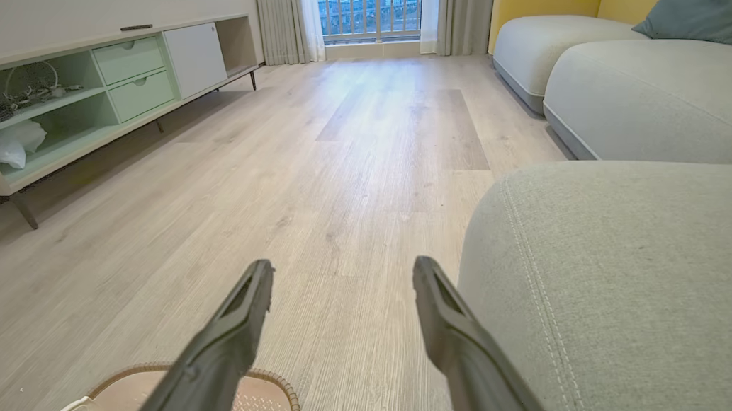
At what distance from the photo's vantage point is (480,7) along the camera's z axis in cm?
312.9

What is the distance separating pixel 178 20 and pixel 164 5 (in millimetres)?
135

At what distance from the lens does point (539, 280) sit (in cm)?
30.9

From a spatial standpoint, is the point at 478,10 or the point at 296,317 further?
the point at 478,10

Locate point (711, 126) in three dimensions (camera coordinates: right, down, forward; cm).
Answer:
(63.6, -14.7, 67.5)

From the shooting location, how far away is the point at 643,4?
182.9cm

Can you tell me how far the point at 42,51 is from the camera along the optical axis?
1017mm

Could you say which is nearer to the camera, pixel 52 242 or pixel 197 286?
pixel 197 286

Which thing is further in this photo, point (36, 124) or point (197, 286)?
point (36, 124)

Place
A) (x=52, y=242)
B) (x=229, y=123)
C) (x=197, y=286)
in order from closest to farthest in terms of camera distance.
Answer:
1. (x=197, y=286)
2. (x=52, y=242)
3. (x=229, y=123)

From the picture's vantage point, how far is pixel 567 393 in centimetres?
22.7

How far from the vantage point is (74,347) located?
673 millimetres

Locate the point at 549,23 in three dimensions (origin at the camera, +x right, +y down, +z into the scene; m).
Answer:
(0.951, -0.946, 1.897)

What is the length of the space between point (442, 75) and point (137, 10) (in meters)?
1.937

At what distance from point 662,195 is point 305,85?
98.30 inches

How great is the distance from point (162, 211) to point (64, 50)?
2.043 feet

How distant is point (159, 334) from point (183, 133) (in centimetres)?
142.4

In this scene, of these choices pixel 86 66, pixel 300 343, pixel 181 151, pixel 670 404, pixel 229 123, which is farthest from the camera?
pixel 229 123

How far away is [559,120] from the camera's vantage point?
135.9 cm

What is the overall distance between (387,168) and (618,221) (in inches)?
39.31

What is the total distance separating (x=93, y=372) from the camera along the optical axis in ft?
2.040

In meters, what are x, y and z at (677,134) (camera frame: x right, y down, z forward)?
(0.632, -0.145, 0.748)

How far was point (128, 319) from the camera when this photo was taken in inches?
28.91
